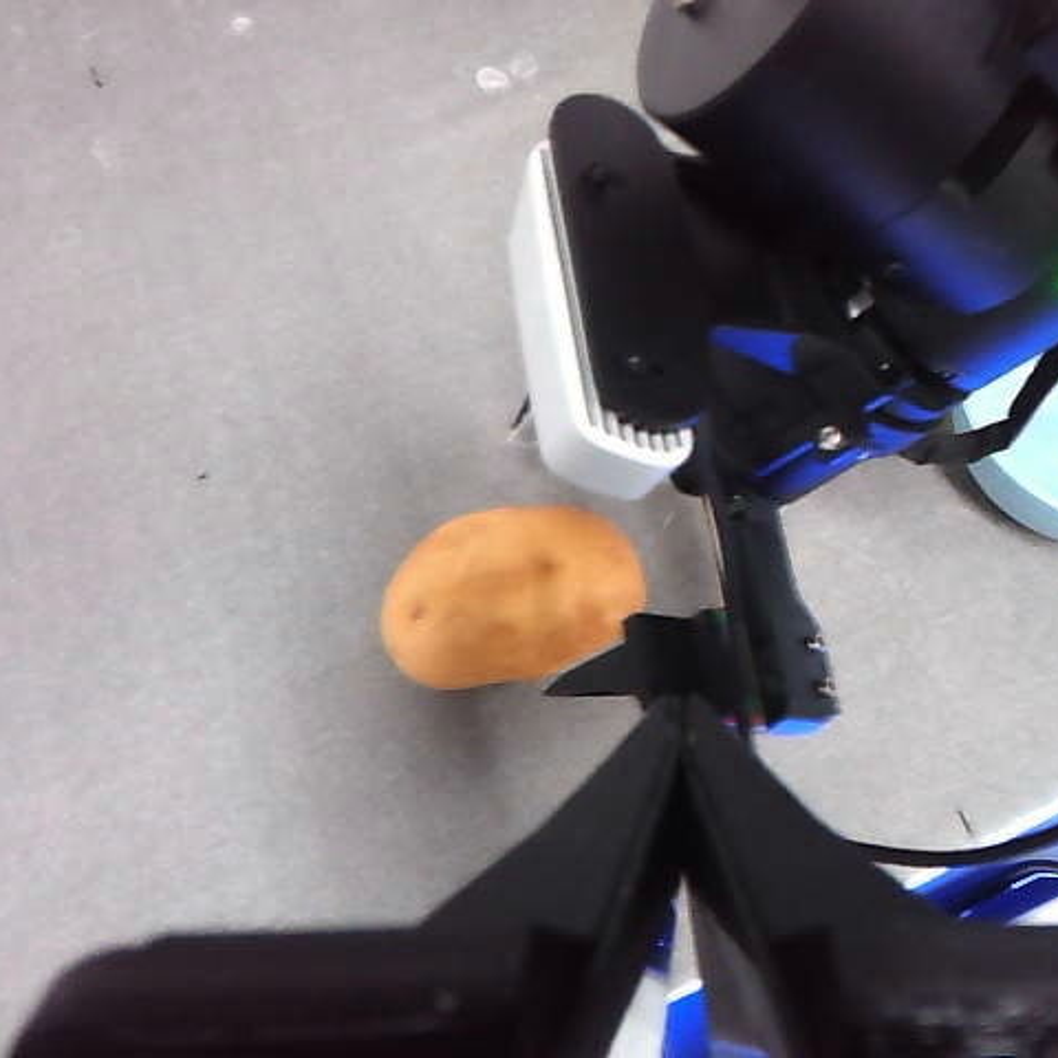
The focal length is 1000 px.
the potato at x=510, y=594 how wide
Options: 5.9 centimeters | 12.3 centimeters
5.9 centimeters
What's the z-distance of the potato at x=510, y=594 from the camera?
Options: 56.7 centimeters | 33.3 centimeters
33.3 centimeters
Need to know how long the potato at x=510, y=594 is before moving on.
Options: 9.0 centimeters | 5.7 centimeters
9.0 centimeters
